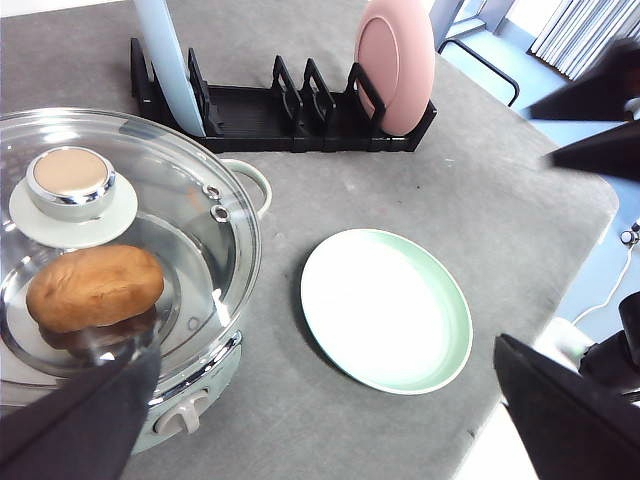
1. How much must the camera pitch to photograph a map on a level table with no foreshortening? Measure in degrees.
42°
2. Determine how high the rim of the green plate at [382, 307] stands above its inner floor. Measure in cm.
1.5 cm
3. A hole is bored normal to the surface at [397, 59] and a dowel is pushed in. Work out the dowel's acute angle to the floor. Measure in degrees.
9°
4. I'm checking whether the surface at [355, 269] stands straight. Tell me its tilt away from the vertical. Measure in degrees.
88°
